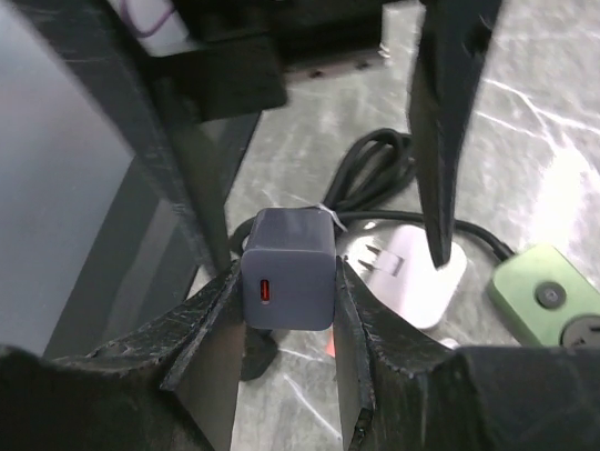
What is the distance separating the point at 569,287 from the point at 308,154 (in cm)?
22.0

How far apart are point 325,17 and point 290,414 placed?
0.27m

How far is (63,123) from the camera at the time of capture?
49.4 cm

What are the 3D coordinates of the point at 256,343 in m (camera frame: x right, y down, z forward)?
(-0.031, 0.085, 0.315)

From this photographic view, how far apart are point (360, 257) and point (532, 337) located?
0.414ft

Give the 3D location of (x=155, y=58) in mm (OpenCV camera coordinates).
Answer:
(-45, -53, 136)

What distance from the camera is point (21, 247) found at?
44.9 cm

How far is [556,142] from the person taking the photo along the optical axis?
31.7 cm

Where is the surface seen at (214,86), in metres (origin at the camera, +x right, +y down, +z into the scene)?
(-0.032, -0.052, 0.161)

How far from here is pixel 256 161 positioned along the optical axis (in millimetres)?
395

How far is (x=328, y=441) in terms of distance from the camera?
29.8cm

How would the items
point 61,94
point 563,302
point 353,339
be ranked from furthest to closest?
point 61,94, point 563,302, point 353,339

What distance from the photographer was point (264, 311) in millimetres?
134

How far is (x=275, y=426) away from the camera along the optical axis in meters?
0.31

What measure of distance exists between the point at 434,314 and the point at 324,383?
0.09 meters

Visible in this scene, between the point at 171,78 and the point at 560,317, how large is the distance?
0.25 m

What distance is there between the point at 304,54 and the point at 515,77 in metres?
0.25

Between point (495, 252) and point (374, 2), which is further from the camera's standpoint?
point (495, 252)

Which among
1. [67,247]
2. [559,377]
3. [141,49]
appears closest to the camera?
[559,377]

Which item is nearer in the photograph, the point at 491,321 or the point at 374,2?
the point at 374,2

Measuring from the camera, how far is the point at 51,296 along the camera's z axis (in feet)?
1.36

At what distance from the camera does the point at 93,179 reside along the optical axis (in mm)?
449

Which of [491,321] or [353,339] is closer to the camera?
[353,339]
